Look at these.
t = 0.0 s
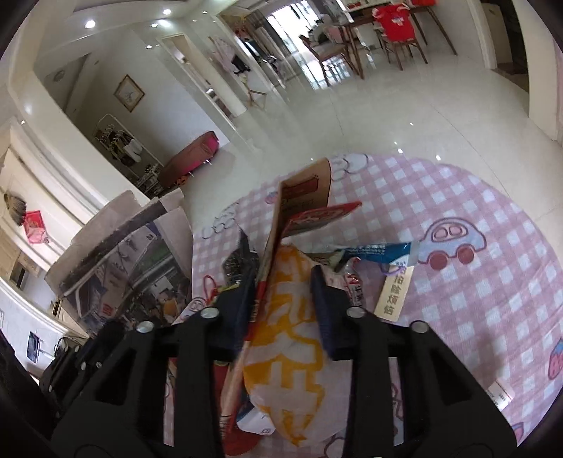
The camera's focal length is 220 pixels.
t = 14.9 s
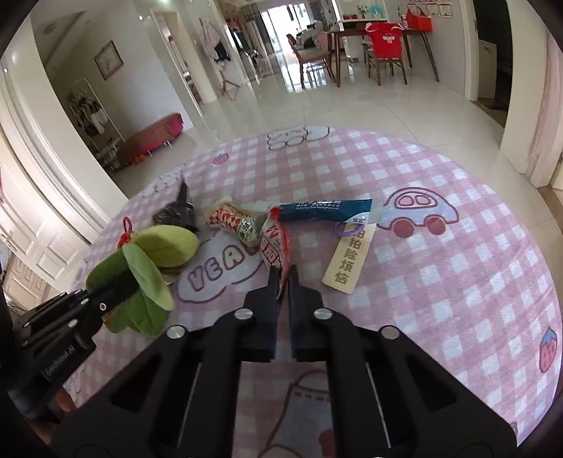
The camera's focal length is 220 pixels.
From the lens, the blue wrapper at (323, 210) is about 0.4 feet away.
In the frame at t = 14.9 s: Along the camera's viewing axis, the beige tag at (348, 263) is 0.4 feet out.
